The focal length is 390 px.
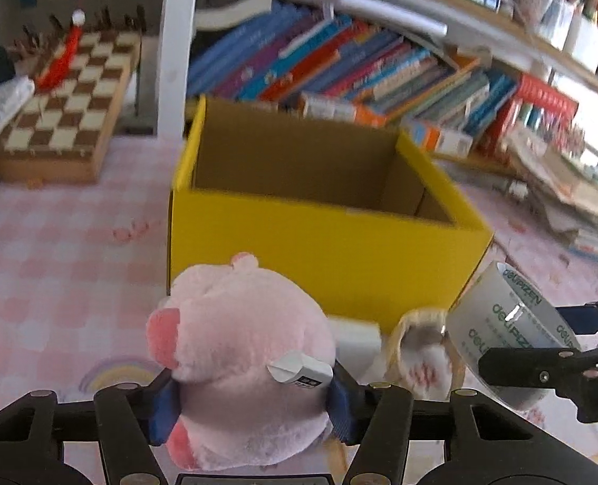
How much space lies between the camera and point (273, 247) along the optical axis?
265mm

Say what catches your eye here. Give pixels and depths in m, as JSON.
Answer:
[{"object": "chessboard", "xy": [70, 110], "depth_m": 0.420}, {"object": "yellow box", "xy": [324, 247], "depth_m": 0.269}, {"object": "pink plush", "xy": [242, 367], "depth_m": 0.113}]

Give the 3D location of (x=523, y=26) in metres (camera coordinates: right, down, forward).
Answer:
(0.414, -0.394, 0.548)

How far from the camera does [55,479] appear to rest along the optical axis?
0.049 meters

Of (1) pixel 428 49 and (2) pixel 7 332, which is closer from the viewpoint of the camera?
(2) pixel 7 332

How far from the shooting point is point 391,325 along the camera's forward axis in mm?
328

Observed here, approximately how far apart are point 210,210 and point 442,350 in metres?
0.240

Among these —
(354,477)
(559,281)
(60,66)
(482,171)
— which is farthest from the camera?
(482,171)

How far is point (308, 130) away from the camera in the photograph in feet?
1.428

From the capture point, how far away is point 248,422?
0.116 meters

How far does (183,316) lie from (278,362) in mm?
32

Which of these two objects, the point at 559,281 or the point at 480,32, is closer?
the point at 559,281

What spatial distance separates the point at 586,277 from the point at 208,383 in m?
0.692

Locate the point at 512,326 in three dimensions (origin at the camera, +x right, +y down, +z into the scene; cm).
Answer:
(10.7, 3.9, 17.1)

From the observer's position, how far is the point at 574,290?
503 mm

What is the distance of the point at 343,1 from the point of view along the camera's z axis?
0.458 meters

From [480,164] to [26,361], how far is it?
78.8cm

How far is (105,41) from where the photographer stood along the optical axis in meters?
0.496
